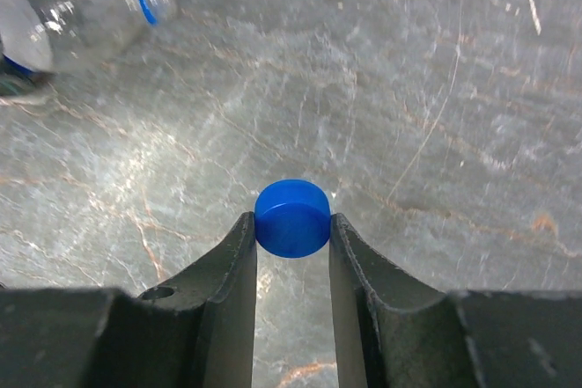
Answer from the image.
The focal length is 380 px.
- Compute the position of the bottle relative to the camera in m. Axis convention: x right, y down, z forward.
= (-0.152, -0.112, 0.255)
